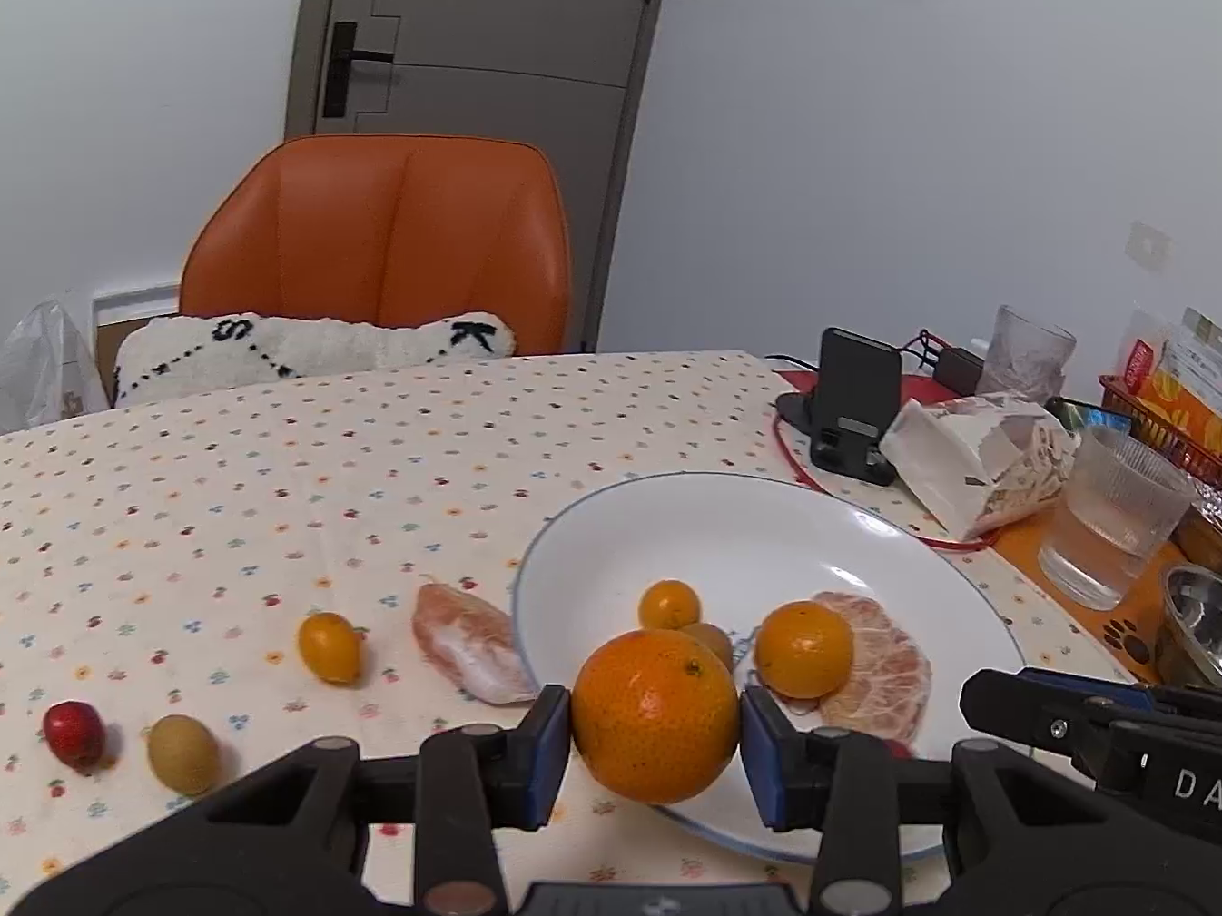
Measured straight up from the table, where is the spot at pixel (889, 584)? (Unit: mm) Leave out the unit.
21
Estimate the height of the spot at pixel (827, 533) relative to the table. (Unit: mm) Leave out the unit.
27
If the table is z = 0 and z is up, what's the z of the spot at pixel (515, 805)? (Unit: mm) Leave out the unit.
98
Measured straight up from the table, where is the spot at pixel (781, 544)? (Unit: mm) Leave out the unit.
19
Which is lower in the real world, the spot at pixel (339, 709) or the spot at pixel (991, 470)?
spot at pixel (339, 709)
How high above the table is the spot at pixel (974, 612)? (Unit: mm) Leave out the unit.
33
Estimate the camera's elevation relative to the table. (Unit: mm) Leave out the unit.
192
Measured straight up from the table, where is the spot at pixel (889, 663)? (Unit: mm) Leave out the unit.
22
